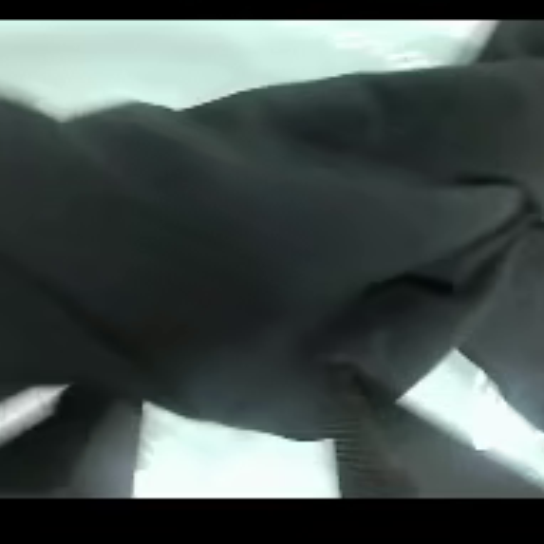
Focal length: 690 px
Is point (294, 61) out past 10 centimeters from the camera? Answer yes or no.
yes
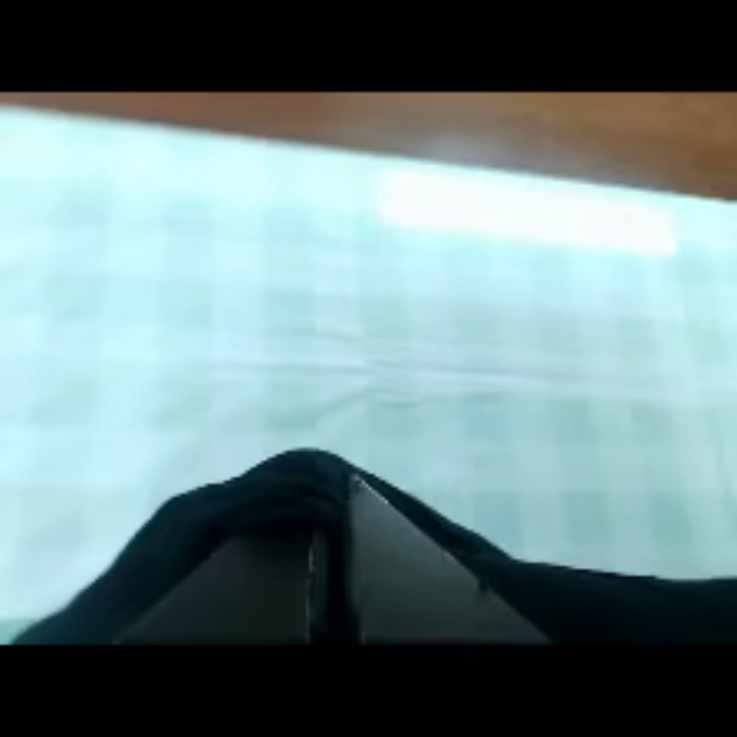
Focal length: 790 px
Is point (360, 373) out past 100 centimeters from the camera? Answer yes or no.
no
